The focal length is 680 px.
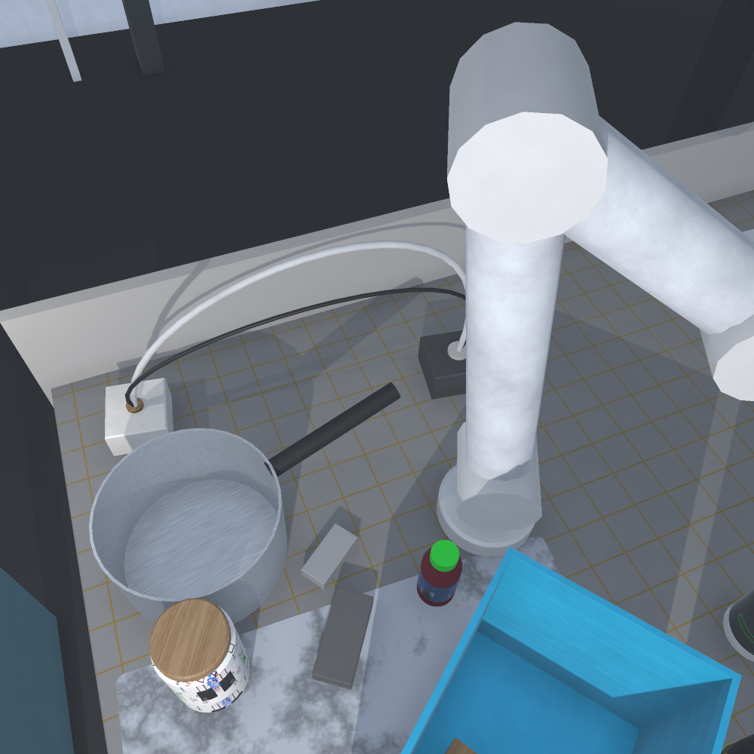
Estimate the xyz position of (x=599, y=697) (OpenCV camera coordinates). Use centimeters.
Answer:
(23.0, 33.1, 69.9)

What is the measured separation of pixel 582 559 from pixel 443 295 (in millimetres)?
457

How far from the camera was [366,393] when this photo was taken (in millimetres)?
955

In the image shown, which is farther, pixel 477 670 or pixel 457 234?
pixel 457 234

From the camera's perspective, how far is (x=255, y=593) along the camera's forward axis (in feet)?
2.41

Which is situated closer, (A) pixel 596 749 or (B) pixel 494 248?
(B) pixel 494 248

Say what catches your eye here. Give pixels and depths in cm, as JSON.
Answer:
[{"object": "block", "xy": [329, 556], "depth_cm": 79.0}, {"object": "jar", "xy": [200, 654], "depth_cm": 61.1}]

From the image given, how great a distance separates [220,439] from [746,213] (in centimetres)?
101.5

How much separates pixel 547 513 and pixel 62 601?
1.20 meters

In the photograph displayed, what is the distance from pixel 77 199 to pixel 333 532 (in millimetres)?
2023

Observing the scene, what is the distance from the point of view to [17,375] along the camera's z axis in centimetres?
190.8

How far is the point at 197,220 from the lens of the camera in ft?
7.61

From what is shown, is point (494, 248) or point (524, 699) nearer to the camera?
point (494, 248)

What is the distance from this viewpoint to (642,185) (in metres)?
0.43

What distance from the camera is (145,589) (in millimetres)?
776

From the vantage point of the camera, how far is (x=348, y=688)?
719 millimetres

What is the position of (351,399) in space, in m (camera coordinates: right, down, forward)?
(-0.035, 0.032, 0.948)

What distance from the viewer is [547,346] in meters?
0.57
